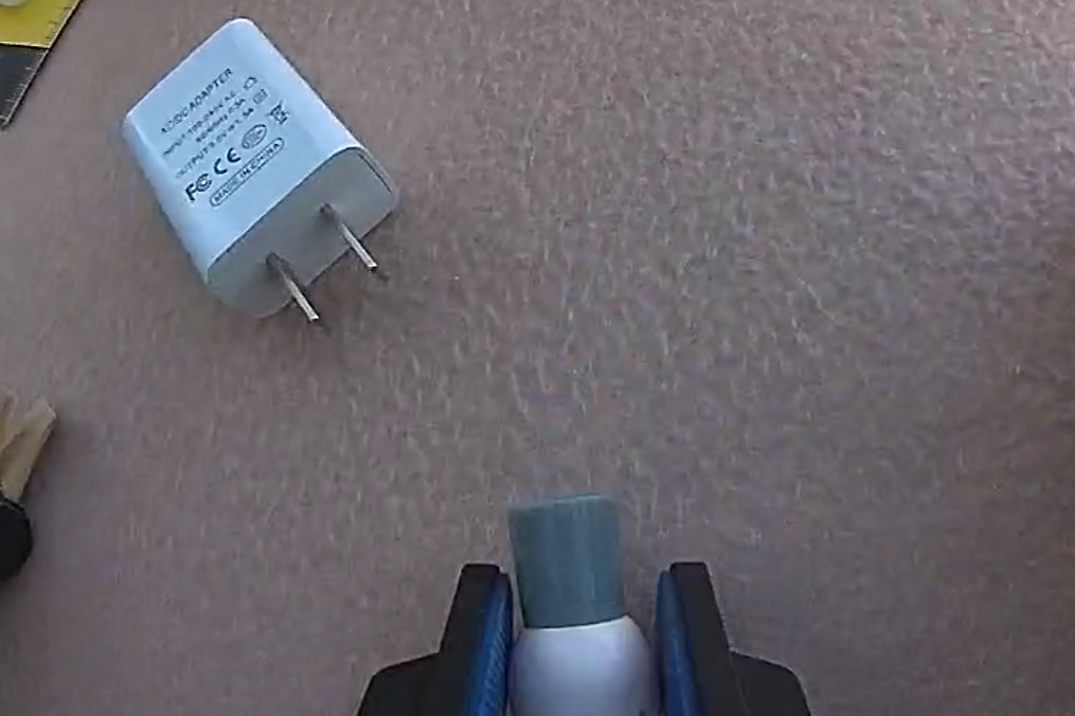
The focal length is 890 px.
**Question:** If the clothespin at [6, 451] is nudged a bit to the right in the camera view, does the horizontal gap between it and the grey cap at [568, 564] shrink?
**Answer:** yes

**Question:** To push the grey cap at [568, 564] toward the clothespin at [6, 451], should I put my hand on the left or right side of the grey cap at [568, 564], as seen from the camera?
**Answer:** right

